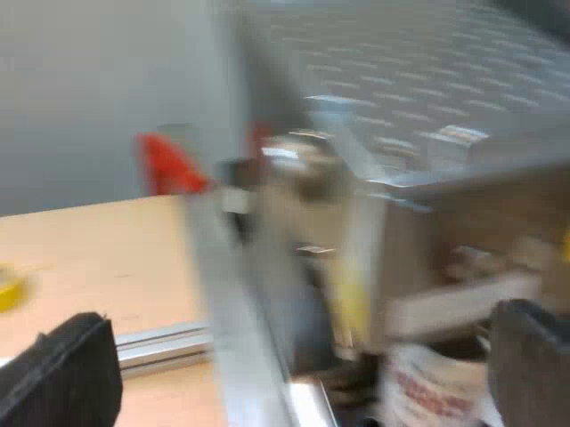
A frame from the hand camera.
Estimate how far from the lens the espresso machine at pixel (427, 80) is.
Looks like 27.1 cm.
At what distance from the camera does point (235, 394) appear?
Somewhere near 43.6 cm.
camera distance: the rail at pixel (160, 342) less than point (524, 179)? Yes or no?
No
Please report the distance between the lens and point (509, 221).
Roughly 23.3 cm from the viewpoint.
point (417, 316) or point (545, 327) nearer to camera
Point (545, 327) is the nearer one.
